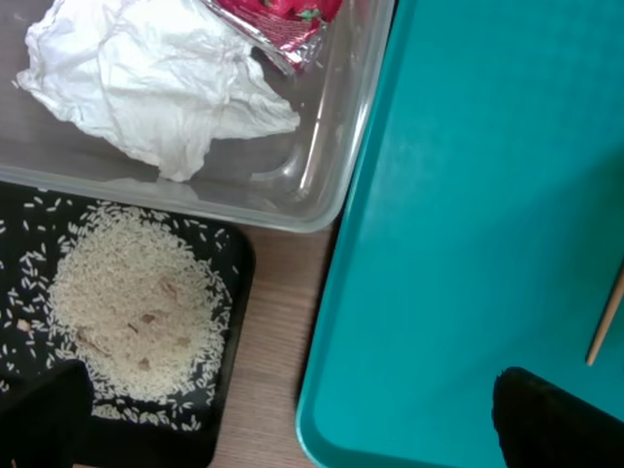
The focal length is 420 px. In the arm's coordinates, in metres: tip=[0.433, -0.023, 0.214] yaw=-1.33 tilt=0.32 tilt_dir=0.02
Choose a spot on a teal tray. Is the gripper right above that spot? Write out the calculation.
Teal tray: pixel (534, 86)
Where the gripper would land: (272, 239)
Gap right in the picture ≈ 0.189 m
Gap up in the picture ≈ 0.113 m
Picture right, in the arm's axes = (cos(yaw), sin(yaw)) = (cos(-1.33), sin(-1.33)) = (0.238, -0.971)
Picture up, in the arm's axes = (-sin(yaw), cos(yaw)) = (0.971, 0.238)
Move = gap right × picture right + gap up × picture up = 0.189 × (0.238, -0.971) + 0.113 × (0.971, 0.238) = (0.155, -0.157) m
Target = tip + move = (0.433, -0.023) + (0.155, -0.157) = (0.588, -0.180) m
Distance to move = √(0.155² + (-0.157)²) = 0.221 m
Lined up (within 0.02 m)? 0.221 ≥ 0.02, so no
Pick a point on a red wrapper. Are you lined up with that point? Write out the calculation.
Red wrapper: pixel (284, 25)
Where the gripper would land: (272, 239)
Gap right in the picture ≈ 0.006 m
Gap up in the picture ≈ 0.138 m
Picture right, in the arm's axes = (cos(yaw), sin(yaw)) = (cos(-1.33), sin(-1.33)) = (0.238, -0.971)
Picture up, in the arm's axes = (-sin(yaw), cos(yaw)) = (0.971, 0.238)
Move = gap right × picture right + gap up × picture up = 0.006 × (0.238, -0.971) + 0.138 × (0.971, 0.238) = (0.135, 0.027) m
Target = tip + move = (0.433, -0.023) + (0.135, 0.027) = (0.568, 0.004) m
Distance to move = √(0.135² + 0.027²) = 0.138 m
Lined up (within 0.02 m)? 0.138 ≥ 0.02, so no
